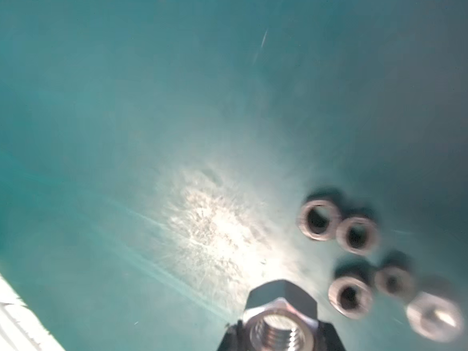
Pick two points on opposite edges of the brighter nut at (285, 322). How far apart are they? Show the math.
Physical span ≈ 2.4 cm
Endpoints: (244, 326), (317, 320)
Span in the image = sqrt((317 - 244)^2 + (326 - 320)^2) = 73 px
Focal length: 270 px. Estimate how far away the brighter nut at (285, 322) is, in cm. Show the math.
Distance = focal length * physical span / span in the image = 270 * 2.4 / 73 = 8.9 cm
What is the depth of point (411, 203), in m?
0.161
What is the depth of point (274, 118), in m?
0.171
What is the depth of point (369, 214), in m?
0.167
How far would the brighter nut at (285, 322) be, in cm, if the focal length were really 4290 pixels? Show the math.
Distance = focal length * physical span / span in the image = 4290 * 2.4 / 73 = 141.0 cm
